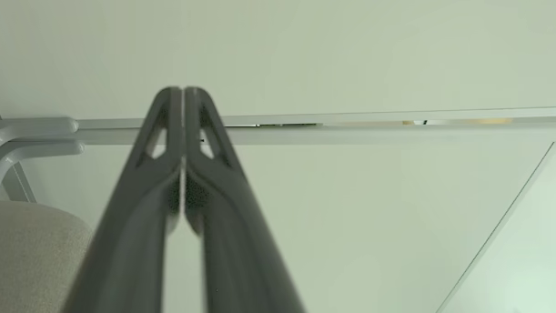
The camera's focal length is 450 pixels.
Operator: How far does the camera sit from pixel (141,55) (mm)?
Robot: 742
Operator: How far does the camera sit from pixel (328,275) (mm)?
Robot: 1361
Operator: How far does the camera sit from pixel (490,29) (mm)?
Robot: 796
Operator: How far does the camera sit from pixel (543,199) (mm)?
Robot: 1178
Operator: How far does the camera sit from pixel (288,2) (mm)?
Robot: 708
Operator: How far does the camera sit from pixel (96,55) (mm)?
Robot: 728
